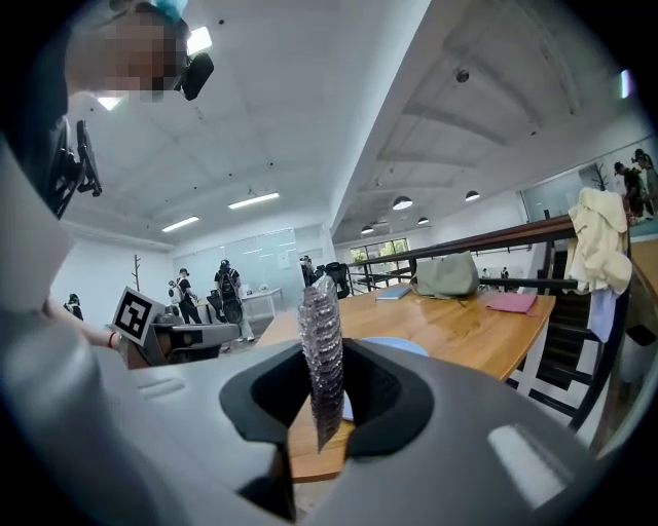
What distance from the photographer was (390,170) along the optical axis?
3.810 meters

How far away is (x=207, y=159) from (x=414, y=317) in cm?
416.9

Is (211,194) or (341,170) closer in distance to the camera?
(341,170)

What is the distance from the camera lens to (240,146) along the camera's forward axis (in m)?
2.395

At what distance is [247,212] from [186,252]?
2.303 metres

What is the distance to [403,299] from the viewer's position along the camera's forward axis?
75.1 cm

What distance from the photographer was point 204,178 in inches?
111.61

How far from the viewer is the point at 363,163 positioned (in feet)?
5.457

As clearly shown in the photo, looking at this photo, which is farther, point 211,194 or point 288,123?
point 211,194

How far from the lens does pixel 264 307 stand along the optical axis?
3707mm

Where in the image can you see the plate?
(399,347)

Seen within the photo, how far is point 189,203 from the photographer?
135.49 inches

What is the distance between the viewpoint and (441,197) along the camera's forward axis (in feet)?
16.808

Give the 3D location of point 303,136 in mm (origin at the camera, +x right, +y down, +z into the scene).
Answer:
(-505, -2542, 2567)

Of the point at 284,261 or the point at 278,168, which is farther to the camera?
the point at 284,261

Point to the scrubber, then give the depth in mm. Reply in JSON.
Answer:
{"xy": [322, 349], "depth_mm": 79}

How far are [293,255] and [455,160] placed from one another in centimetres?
574.4

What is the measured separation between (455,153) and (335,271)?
482.8 cm

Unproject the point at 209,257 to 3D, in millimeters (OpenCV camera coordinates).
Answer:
(-3483, -178, 3861)
